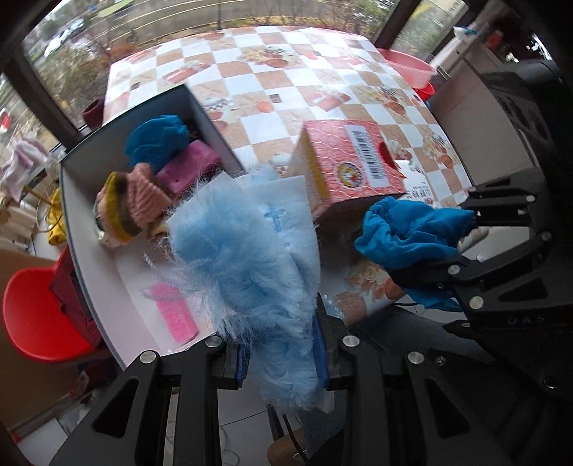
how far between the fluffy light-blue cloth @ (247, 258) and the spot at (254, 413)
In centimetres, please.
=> The 3D distance between the fluffy light-blue cloth @ (247, 258) and the spot at (254, 413) comes to 95.6 cm.
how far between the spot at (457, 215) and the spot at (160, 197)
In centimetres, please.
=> The 3D distance between the spot at (457, 215) and the spot at (160, 197) comes to 26.0 cm.
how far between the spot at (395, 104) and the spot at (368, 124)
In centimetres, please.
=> The 3D distance between the spot at (395, 104) and the spot at (368, 124) comes to 38.1 cm.
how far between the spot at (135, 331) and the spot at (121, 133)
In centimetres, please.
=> The 3D distance between the spot at (135, 331) and the spot at (121, 133) comes to 25.6 cm.
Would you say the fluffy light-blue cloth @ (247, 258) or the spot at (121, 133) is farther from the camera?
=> Seen from the camera, of the fluffy light-blue cloth @ (247, 258) and the spot at (121, 133) the further one is the spot at (121, 133).
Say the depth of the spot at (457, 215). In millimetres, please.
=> From where the picture was taken, the spot at (457, 215) is about 102 mm away.
